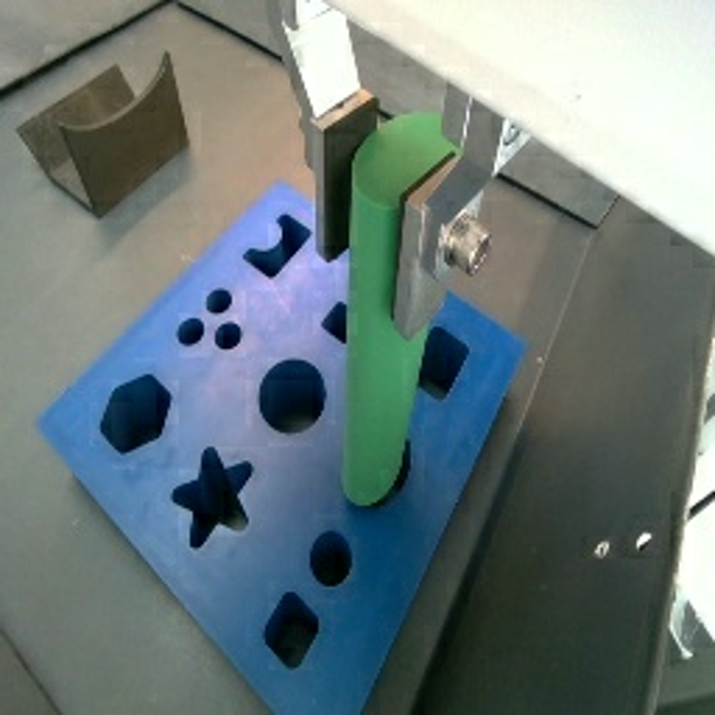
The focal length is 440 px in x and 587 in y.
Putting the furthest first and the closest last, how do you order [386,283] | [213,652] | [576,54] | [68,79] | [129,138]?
[68,79]
[129,138]
[213,652]
[386,283]
[576,54]

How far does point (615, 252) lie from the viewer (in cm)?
34.7

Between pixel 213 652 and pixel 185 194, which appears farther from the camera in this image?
pixel 185 194

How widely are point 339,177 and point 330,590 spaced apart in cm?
16.0

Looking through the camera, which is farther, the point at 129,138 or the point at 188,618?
the point at 129,138

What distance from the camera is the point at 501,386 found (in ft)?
0.94

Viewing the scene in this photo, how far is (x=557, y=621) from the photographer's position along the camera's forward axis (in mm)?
180

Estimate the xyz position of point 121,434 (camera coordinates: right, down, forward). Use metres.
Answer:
(-0.151, 0.037, 0.289)

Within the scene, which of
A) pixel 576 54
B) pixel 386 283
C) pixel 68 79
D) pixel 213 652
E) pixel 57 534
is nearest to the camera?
pixel 576 54

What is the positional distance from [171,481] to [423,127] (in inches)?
7.90

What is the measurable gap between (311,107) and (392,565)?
17.7 cm

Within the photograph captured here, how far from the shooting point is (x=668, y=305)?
23.1cm

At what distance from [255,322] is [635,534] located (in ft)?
0.77

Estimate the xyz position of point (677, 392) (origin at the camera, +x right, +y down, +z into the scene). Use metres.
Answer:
(0.142, 0.010, 0.188)

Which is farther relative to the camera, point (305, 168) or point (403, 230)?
point (305, 168)

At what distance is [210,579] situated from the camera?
22.8 cm

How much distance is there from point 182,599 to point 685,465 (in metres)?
0.23

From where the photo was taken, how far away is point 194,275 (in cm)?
32.5

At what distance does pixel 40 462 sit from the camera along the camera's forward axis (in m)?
0.31

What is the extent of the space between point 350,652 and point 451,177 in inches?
7.00

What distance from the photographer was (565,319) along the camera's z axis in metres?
0.37

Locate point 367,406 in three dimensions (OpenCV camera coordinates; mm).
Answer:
(8, 15, 186)

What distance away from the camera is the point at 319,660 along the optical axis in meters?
0.21
